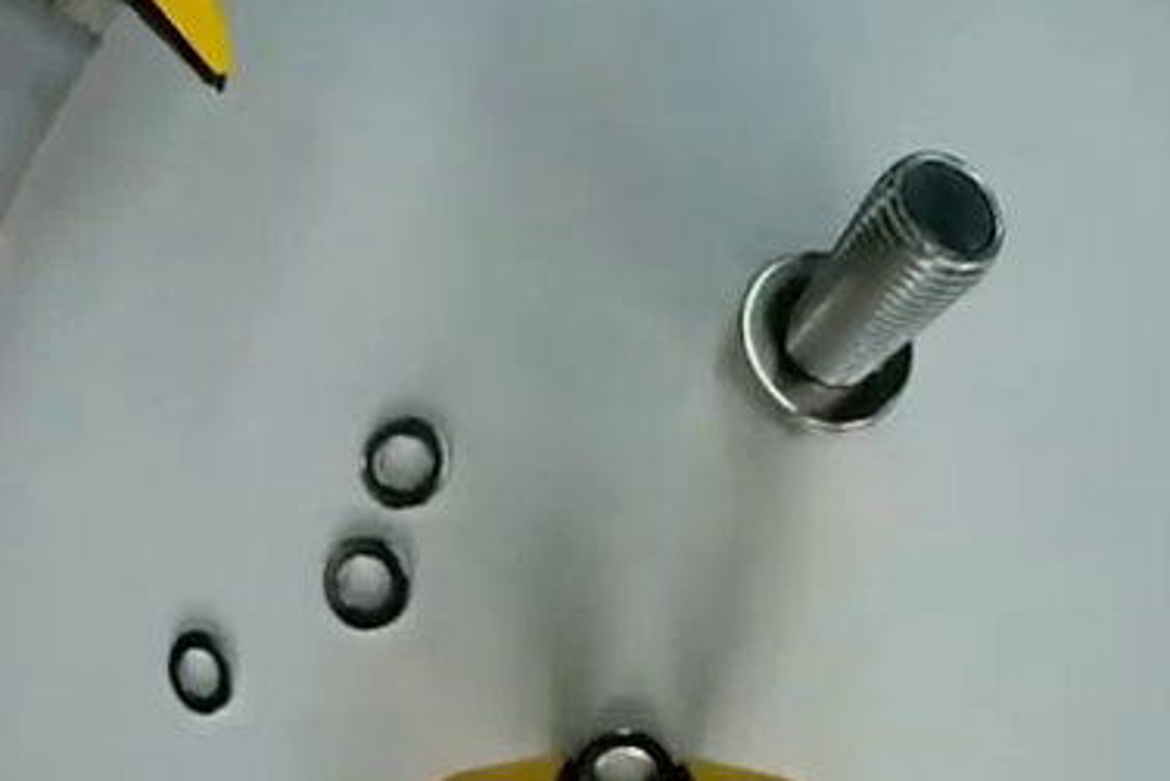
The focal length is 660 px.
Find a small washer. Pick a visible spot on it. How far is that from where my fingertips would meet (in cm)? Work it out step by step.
Where the fingertips would meet: pixel (614, 779), depth ≈ 12.5 cm
Small washer: pixel (368, 586), depth ≈ 12.7 cm
Forward = object depth − fingertip depth = 12.7 − 12.5 = 0.2 cm
Right of the fingertips ≈ -5.0 cm
Down from the fingertips ≈ -4.0 cm
Distance = √(forward² + right² + down²) = √(0.2² + (-5.0)² + (-4.0)²) = 6.4 cm
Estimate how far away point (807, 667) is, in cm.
12.4
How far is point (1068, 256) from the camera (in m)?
0.141
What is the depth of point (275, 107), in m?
0.150
